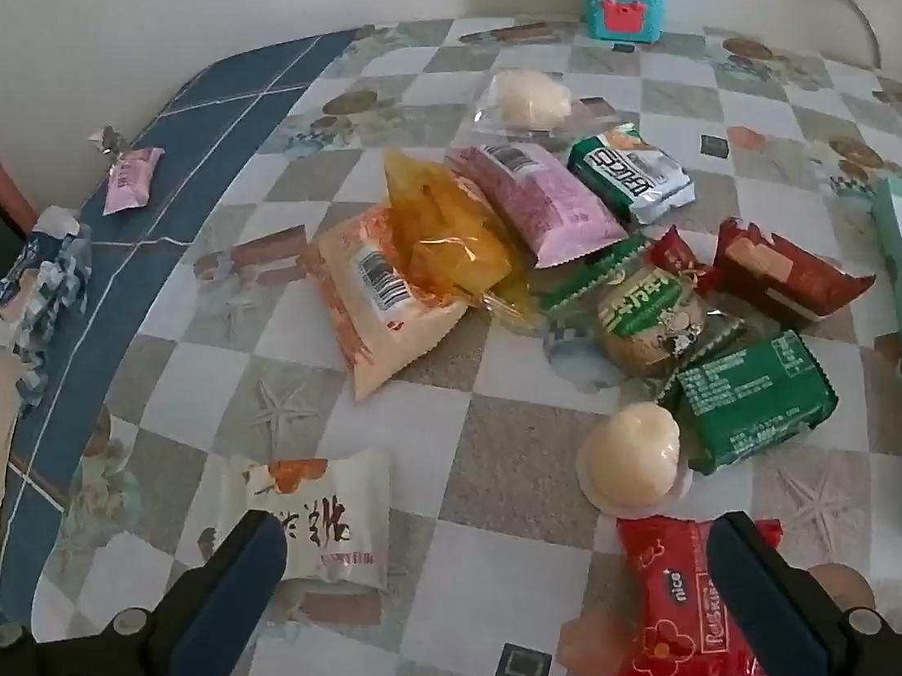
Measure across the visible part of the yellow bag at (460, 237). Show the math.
True size: about 5.0 cm
Opposite edges: (401, 256), (503, 224)
Size in the image = sqrt((503 - 401)^2 + (256 - 224)^2) = 107 px
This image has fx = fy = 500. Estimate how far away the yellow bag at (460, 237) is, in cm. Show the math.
Depth = focal length * true size / size in the image = 500 * 5.0 / 107 = 23.4 cm
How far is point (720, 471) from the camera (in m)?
0.194
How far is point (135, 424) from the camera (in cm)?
24.3
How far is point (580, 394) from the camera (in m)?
0.220
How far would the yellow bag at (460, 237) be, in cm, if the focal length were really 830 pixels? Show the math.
Depth = focal length * true size / size in the image = 830 * 5.0 / 107 = 38.8 cm
